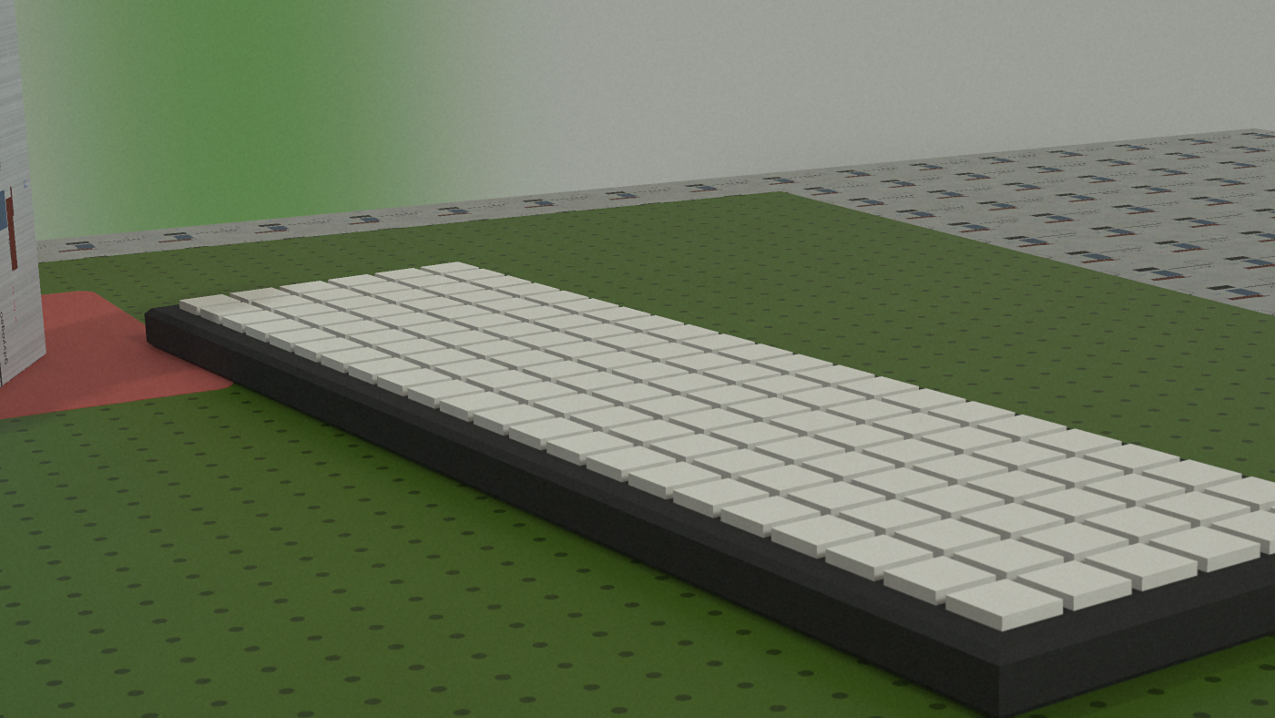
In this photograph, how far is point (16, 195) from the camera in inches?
28.25

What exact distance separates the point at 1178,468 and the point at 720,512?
0.365ft

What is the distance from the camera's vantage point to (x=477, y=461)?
56.0 centimetres

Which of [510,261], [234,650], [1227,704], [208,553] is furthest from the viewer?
[510,261]

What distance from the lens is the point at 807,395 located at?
1.925ft

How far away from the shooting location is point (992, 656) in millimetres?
401

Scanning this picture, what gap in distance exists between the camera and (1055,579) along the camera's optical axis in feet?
1.41

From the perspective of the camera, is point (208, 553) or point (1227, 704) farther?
point (208, 553)

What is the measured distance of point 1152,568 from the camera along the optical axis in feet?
1.43

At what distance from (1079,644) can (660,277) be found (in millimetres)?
464

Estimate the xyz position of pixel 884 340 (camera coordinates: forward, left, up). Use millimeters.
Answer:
(733, -85, 6)

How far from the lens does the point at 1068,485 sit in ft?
1.64

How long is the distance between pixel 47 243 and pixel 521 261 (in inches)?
174.25

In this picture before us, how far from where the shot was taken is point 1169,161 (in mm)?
5947

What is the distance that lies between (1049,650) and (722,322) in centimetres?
37.4

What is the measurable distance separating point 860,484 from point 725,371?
12.1 centimetres

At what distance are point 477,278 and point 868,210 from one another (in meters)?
4.53

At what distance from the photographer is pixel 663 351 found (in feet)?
2.12

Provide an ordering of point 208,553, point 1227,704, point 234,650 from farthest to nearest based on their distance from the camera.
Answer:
point 208,553, point 234,650, point 1227,704

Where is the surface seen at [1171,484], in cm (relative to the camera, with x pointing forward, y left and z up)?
(49.8, -12.4, -2.9)

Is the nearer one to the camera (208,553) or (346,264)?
(208,553)

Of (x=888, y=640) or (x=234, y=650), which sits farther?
(x=234, y=650)

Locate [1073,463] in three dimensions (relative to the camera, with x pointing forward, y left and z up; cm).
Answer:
(51.3, -10.4, -2.5)
